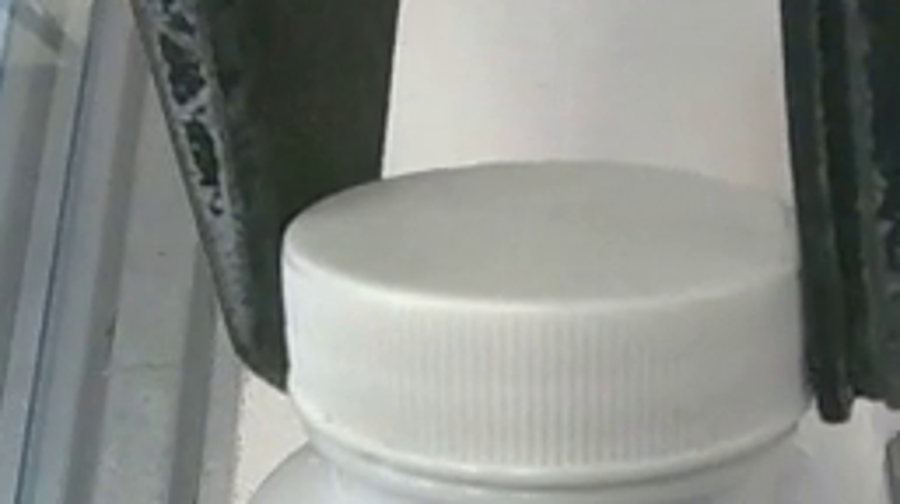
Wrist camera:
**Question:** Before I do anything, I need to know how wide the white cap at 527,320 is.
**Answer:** 0.037 metres.

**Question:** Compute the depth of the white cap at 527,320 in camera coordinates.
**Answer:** 0.088 metres.

